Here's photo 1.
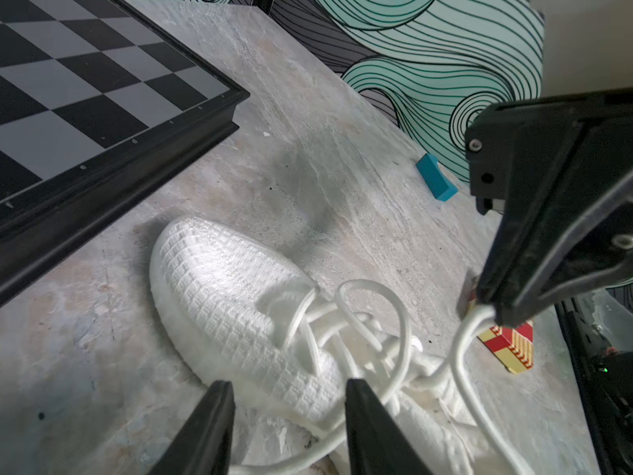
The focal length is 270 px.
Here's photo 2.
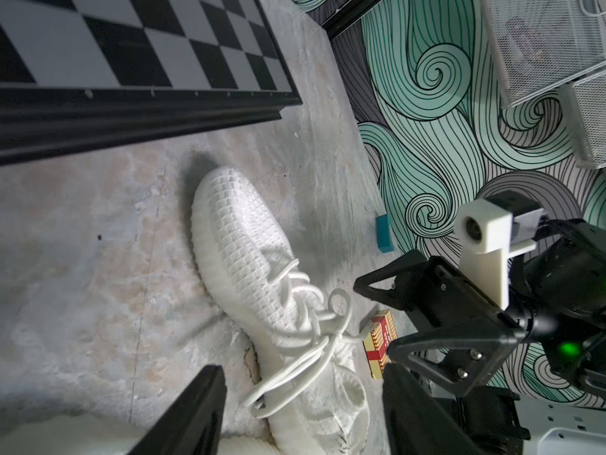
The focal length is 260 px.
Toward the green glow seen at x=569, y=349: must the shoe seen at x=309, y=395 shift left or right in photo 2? Right
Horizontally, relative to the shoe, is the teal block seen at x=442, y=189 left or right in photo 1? Right
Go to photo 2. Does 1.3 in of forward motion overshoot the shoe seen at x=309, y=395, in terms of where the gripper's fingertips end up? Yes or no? No
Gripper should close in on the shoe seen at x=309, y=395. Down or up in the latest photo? Down
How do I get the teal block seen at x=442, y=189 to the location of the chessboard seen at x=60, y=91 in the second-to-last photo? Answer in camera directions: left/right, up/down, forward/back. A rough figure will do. Left 15 in; up 0 in; back 10 in
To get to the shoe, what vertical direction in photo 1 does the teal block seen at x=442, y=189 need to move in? Down
